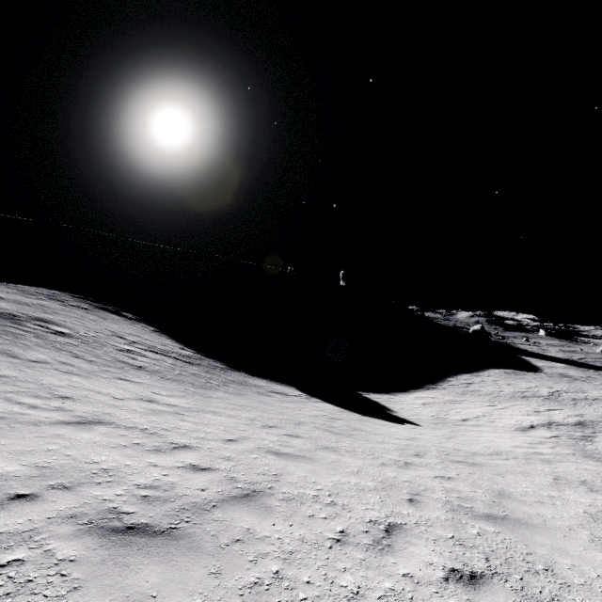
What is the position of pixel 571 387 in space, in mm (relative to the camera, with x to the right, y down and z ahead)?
(26181, 8332, 29141)

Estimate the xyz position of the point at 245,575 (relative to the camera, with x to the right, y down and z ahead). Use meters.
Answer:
(-0.56, 2.78, 3.05)

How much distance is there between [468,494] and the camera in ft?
21.1

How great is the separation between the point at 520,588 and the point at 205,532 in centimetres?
377

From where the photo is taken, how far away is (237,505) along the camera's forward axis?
14.2 ft

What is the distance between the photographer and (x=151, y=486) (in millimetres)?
4328

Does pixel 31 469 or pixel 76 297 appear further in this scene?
pixel 76 297

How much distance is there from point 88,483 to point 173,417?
14.2 feet

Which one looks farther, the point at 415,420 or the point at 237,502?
the point at 415,420

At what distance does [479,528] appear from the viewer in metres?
4.93

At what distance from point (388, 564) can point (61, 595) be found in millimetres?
3287

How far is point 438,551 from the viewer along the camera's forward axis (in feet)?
13.3

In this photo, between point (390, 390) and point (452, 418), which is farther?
point (390, 390)

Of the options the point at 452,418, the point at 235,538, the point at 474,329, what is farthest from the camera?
the point at 474,329

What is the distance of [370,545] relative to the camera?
394 cm

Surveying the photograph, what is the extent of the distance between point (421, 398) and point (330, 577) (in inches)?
913

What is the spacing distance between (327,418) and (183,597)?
446 inches

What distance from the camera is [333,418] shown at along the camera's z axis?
45.0ft

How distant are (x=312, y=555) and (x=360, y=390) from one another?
72.1 feet

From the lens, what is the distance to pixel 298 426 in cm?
1064

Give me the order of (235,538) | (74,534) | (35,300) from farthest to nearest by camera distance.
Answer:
(35,300) → (235,538) → (74,534)

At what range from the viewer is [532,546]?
459 centimetres

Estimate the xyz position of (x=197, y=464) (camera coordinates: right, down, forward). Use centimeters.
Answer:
(-187, 294, 542)
